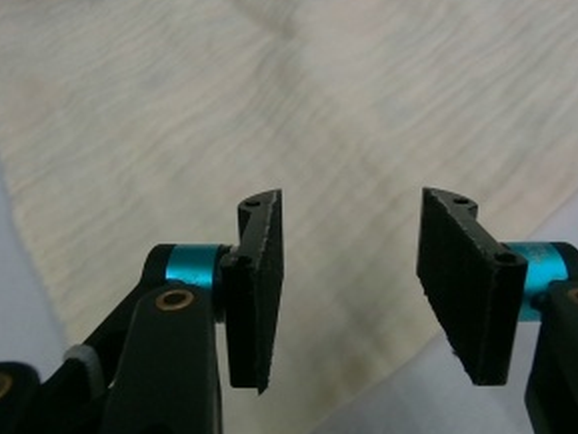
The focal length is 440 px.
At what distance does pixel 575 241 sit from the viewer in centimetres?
13.8

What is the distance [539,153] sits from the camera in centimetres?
15.6

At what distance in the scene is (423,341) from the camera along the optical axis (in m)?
0.130

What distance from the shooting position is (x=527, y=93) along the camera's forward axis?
0.558 ft

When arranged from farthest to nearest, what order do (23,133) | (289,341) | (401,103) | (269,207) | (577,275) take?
(23,133), (401,103), (289,341), (269,207), (577,275)

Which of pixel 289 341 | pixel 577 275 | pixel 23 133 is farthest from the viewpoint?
pixel 23 133

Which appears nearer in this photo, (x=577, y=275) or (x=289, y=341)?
(x=577, y=275)

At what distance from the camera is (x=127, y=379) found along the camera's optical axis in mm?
55

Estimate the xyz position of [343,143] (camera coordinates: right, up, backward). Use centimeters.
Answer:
(2.2, 2.9, -17.2)

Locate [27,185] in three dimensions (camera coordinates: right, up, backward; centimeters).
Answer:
(-11.1, 1.4, -18.8)

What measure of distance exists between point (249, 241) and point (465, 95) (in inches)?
5.26

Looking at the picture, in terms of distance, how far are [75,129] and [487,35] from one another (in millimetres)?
191

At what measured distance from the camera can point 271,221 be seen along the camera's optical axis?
0.091 metres

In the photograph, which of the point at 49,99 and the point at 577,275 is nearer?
the point at 577,275

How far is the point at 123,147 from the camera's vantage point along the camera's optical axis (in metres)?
0.190

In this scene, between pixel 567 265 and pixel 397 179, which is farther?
pixel 397 179

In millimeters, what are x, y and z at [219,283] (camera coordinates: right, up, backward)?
(-12, -12, -77)

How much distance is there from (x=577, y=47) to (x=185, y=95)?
17.3cm

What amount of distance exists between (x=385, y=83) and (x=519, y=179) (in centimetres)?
6.8

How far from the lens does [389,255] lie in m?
0.146

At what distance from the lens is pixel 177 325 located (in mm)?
64

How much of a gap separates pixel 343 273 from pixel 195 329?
3.45 inches
